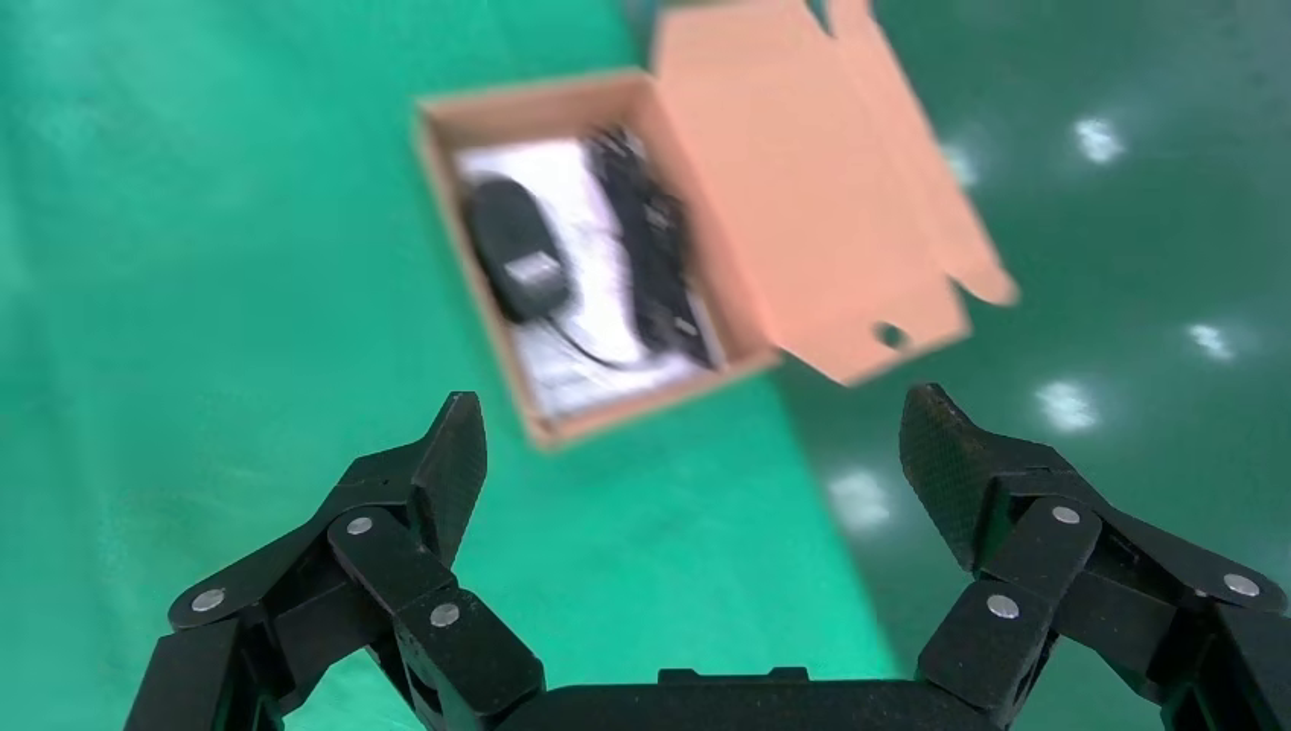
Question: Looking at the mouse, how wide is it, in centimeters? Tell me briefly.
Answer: Roughly 5.3 centimeters.

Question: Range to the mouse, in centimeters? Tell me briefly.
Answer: 46.0 centimeters from the camera.

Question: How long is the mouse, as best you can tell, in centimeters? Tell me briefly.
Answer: 10.7 centimeters.

